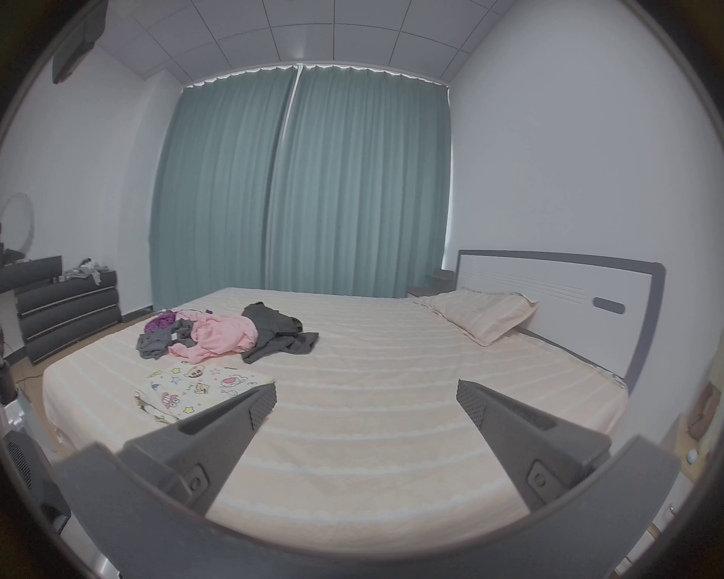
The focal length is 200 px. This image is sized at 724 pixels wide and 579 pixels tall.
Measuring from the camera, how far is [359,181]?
1.682 metres

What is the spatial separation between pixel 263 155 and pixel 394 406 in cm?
217.8

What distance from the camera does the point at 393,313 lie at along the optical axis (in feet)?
3.786

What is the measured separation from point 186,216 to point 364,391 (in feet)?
7.789

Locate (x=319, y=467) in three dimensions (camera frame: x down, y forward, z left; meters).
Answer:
(0.286, 0.245, 0.068)

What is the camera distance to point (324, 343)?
702mm

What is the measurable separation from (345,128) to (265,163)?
2.788 feet

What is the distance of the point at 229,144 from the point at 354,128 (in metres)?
1.280

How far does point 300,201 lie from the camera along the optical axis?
1665 millimetres

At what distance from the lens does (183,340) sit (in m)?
0.495

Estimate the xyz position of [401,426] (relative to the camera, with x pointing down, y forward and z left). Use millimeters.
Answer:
(280, 349, -82)

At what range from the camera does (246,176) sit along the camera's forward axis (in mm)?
1553

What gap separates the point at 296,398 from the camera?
408mm

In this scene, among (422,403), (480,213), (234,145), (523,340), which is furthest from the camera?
(234,145)

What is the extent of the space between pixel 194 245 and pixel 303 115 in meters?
1.719

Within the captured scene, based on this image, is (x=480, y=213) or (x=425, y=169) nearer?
(x=480, y=213)

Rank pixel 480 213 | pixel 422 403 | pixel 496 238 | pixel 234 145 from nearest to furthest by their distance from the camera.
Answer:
pixel 422 403
pixel 496 238
pixel 480 213
pixel 234 145

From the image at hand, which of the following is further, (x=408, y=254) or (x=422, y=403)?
(x=408, y=254)

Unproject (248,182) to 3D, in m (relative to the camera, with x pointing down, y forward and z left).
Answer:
(-1.033, 1.570, 1.086)

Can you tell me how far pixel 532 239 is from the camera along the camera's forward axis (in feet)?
2.863

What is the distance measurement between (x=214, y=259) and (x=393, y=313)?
180.4 cm

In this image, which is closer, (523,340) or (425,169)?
(523,340)

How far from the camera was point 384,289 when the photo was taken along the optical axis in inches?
75.43
